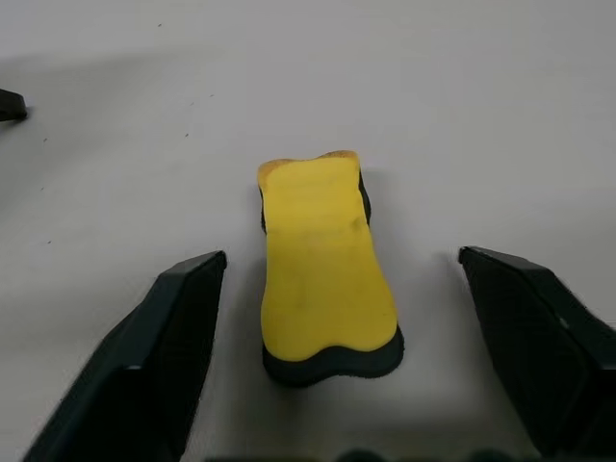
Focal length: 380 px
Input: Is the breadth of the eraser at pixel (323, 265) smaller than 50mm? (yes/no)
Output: Yes.
